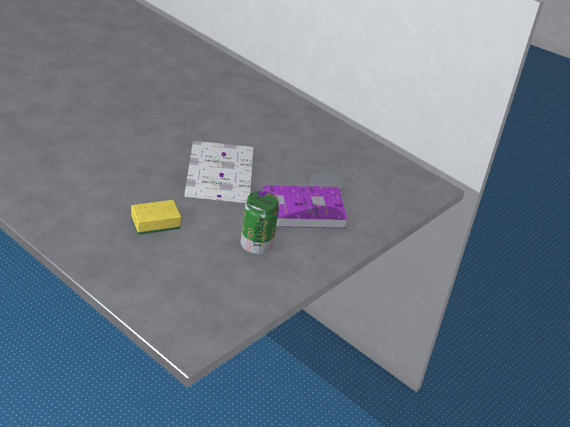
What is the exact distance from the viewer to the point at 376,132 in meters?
2.575

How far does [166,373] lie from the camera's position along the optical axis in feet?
9.279

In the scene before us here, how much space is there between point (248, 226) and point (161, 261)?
0.203 metres

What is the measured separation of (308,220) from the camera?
2.142 m

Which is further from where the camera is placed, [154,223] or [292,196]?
[292,196]

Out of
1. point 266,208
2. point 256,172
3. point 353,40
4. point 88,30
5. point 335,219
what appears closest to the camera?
point 266,208

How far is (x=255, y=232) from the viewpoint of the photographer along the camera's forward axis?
6.599 ft

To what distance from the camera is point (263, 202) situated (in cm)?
199.6

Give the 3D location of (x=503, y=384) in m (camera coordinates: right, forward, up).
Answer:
(0.704, 2.965, -0.553)

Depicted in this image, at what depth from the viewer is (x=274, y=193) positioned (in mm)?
2199

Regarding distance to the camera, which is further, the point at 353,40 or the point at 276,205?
the point at 353,40

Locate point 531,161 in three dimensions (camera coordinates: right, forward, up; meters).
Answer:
(1.081, 4.039, 0.230)

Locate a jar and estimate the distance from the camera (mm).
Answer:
(259, 222), 1993 mm

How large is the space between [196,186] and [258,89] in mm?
522

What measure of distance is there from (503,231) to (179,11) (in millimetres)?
1544

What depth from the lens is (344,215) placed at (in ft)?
7.096

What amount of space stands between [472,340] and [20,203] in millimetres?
1663

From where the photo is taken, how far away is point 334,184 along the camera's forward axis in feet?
7.531
